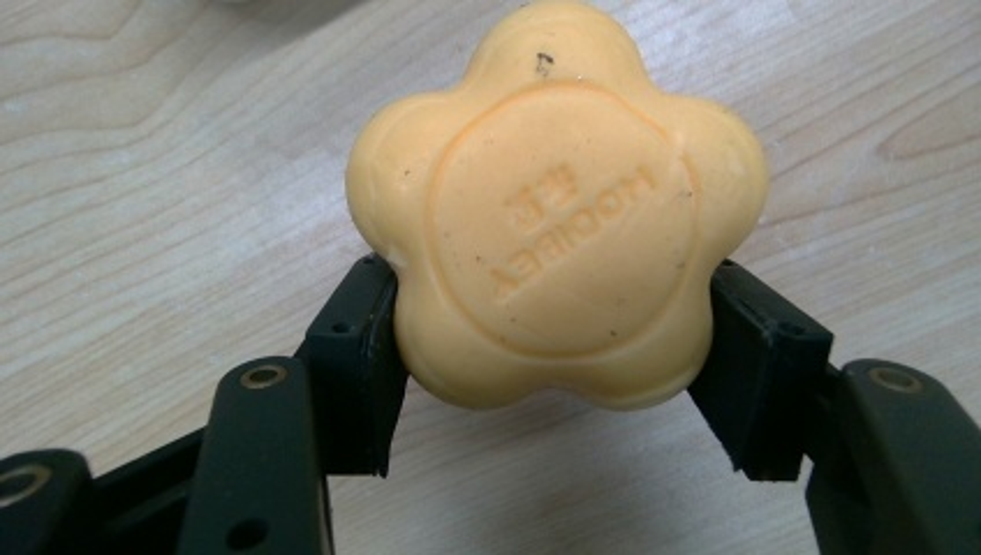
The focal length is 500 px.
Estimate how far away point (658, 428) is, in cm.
13.1
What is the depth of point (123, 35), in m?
0.137
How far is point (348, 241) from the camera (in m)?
0.135
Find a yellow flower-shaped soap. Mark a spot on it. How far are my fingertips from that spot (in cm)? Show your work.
Where the fingertips would meet: at (535, 286), depth ~ 11.2 cm
Yellow flower-shaped soap: at (556, 188), depth ~ 6.4 cm
Ahead = object depth - fingertip depth = 6.4 - 11.2 = -4.8 cm
Right of the fingertips ~ -0.1 cm
Down from the fingertips ~ -1.3 cm
Straight-line distance = sqrt(ahead**2 + right**2 + down**2) = sqrt((-4.8)**2 + (-0.1)**2 + (-1.3)**2) = 5.0 cm
